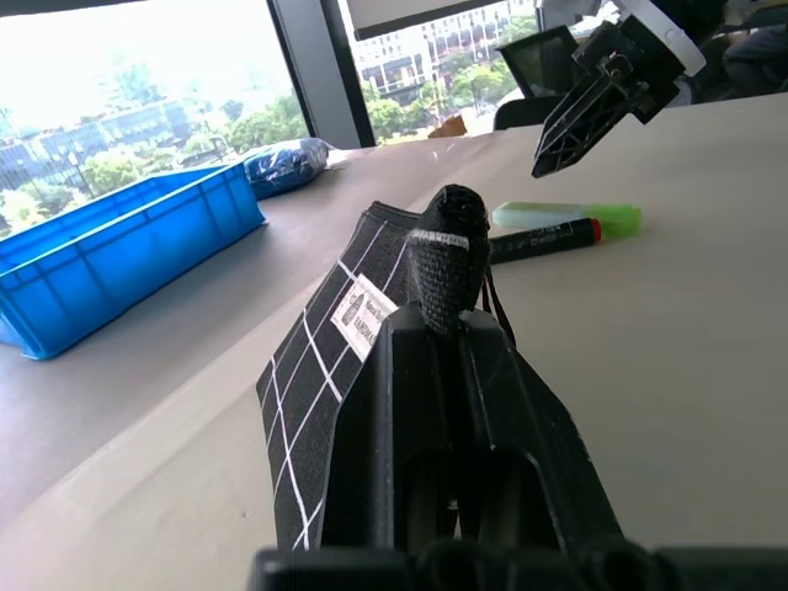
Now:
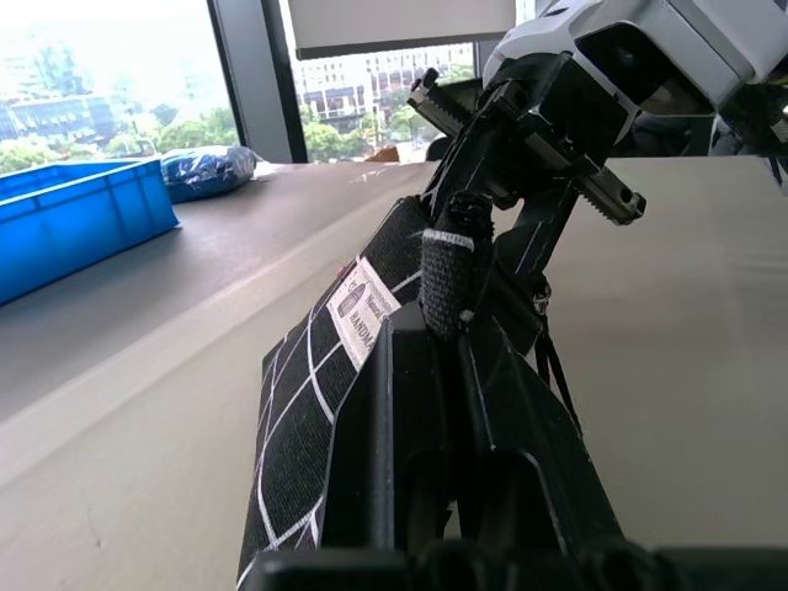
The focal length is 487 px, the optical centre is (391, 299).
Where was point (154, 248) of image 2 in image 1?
[246, 245]
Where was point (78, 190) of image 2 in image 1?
[177, 200]
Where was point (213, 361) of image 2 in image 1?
hidden
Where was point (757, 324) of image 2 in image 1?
out of view
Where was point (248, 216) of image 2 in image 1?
[328, 206]
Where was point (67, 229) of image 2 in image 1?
[171, 237]
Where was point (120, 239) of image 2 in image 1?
[216, 240]
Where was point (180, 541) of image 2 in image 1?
hidden
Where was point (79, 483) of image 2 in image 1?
[223, 466]
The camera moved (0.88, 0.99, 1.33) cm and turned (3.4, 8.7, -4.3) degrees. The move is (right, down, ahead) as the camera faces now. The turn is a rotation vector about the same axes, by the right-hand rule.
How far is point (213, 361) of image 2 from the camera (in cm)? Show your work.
Match in image 1: hidden, so can't triangulate
Depth ≈ 28.2 cm
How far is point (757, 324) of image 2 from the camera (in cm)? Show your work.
Match in image 1: out of view, so can't triangulate
Depth ≈ 23.9 cm
